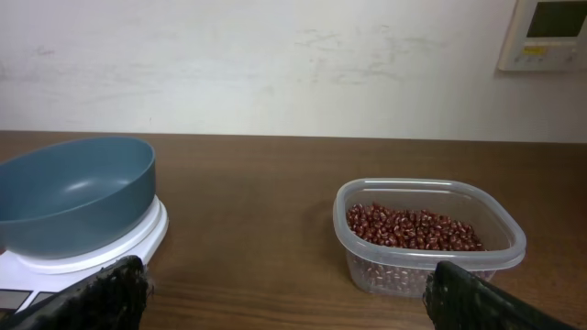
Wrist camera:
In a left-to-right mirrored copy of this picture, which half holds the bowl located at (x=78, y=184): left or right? Right
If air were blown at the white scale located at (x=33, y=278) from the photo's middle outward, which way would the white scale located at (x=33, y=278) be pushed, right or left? Left
